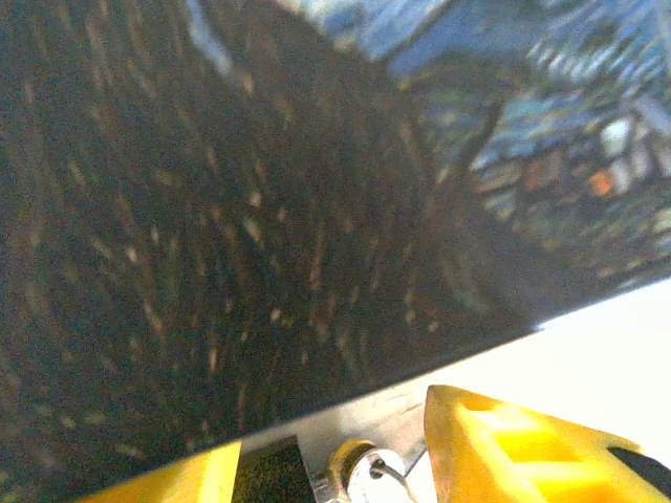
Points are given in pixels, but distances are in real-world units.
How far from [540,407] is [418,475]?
0.043 meters

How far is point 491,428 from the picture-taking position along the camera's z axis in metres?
0.070

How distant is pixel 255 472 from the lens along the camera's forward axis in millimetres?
108

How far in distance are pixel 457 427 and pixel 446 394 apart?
0.010 m

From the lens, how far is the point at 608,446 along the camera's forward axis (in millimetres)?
63

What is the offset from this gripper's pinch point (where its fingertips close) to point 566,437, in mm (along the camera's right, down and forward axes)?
(38, -5, -26)

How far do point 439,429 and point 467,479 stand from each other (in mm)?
15

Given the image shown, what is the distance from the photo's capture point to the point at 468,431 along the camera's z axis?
6.9cm

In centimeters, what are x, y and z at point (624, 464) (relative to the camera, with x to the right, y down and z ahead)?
(4.3, 3.1, 5.9)

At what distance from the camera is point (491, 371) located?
12.2 cm

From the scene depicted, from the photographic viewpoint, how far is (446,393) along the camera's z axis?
0.273 ft

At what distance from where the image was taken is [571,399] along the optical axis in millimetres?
126

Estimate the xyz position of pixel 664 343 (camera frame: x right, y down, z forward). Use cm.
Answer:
(10.9, 2.9, 13.3)

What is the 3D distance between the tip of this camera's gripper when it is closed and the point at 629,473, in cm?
5.5

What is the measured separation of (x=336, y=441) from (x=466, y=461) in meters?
0.052

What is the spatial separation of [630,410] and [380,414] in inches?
3.25

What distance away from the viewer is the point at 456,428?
0.239 feet

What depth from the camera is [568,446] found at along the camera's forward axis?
0.212 ft

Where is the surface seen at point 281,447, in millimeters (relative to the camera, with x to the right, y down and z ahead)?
(-13, 52, 110)
